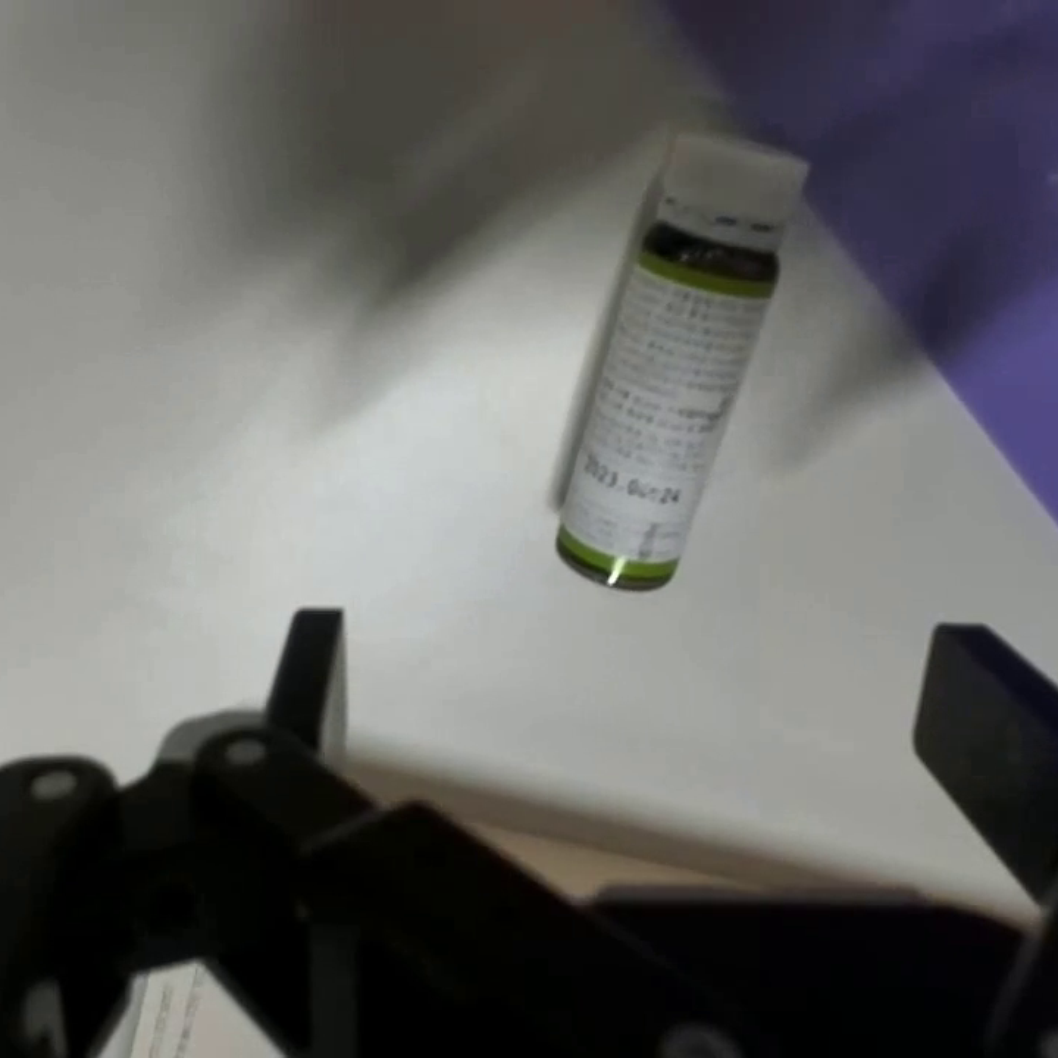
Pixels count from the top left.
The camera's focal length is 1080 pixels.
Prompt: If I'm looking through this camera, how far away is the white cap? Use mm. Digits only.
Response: 172

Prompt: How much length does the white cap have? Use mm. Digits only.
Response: 22

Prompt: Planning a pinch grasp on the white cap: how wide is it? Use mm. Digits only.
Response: 12

